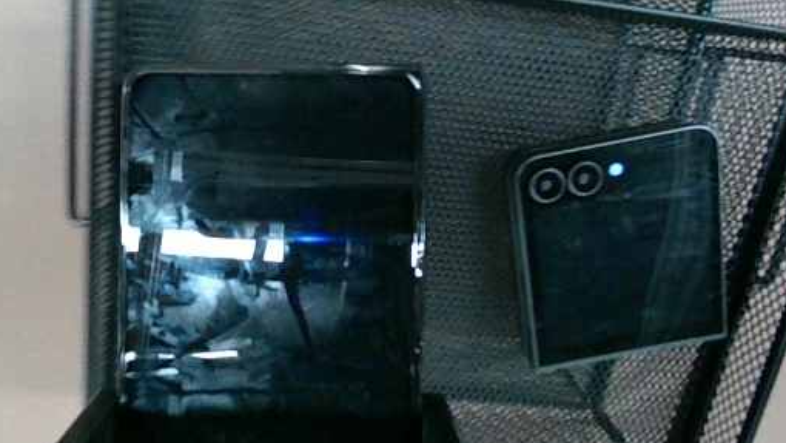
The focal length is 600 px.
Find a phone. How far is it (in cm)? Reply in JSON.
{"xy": [617, 230], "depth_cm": 20.9}
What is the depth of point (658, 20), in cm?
19.0
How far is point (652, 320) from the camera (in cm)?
21.7
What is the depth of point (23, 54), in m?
0.32
